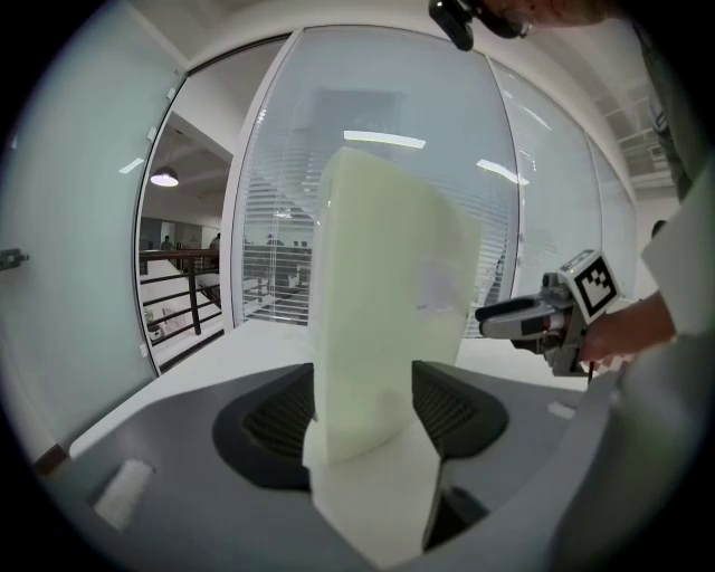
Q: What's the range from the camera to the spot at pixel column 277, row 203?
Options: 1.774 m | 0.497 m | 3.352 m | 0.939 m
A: 0.497 m
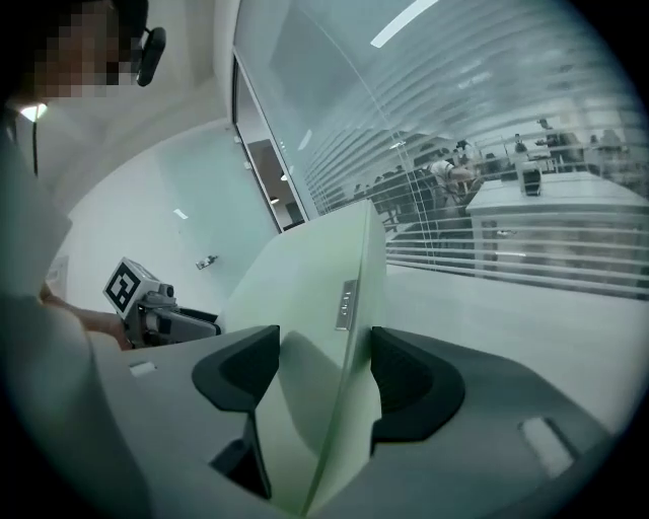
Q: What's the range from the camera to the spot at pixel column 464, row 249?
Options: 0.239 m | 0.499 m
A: 0.239 m
